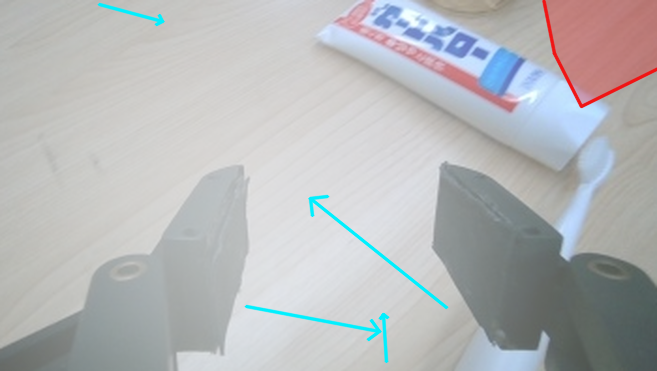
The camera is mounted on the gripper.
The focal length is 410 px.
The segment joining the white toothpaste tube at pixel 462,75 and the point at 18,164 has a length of 24.5 centimeters.
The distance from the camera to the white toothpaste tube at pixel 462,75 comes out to 20.7 centimeters.
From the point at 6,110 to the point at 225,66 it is 13.5 centimeters.
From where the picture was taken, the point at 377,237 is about 20.1 centimeters away.
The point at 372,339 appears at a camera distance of 18.2 centimeters.
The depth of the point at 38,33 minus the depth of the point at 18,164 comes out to 4.1 centimeters.
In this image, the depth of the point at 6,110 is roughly 23.0 centimeters.
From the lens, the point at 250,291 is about 18.9 centimeters away.
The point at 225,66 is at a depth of 24.4 centimeters.
